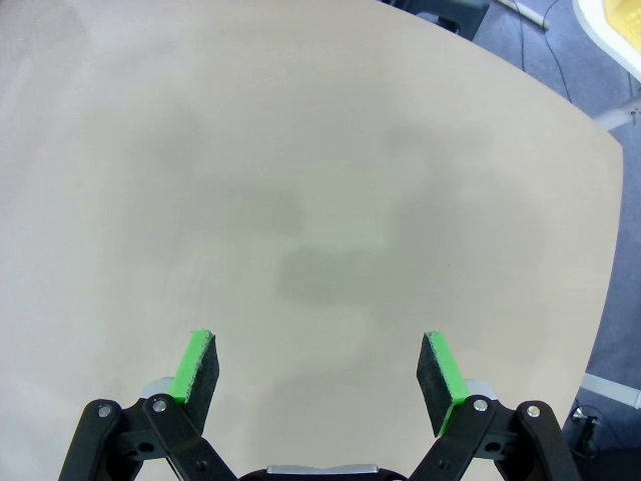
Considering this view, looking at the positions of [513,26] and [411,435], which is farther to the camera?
[513,26]

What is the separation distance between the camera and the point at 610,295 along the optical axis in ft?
3.970

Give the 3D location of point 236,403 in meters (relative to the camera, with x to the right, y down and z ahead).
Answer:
(-0.063, 0.114, 0.244)

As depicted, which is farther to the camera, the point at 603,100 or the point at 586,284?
the point at 603,100

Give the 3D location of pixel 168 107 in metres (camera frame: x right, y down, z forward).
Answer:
(-0.122, -0.111, 0.254)

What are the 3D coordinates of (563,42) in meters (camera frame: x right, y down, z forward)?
(1.185, -1.010, 1.281)

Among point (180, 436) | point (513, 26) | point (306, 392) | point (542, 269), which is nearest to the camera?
point (180, 436)

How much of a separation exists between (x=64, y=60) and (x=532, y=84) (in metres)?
0.452

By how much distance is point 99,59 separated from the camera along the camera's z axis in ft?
0.822

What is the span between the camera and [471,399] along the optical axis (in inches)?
3.53

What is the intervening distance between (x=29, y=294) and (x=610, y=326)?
182.7 cm

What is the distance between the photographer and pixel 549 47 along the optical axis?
1.268 meters

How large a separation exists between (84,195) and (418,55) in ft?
0.989

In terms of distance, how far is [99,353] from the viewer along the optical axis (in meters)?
0.237

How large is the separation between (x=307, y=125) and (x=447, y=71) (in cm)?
13.5

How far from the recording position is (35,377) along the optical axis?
0.748ft

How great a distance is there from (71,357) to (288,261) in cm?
19.7

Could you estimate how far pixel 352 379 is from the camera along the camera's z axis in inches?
9.97

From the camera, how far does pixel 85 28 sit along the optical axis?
0.823ft

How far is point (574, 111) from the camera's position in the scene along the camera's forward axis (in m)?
0.288

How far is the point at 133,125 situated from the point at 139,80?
42 mm

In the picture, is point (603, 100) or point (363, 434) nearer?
point (363, 434)

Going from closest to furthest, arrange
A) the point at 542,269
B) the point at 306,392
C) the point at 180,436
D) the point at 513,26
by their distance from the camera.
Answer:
the point at 180,436 < the point at 306,392 < the point at 542,269 < the point at 513,26
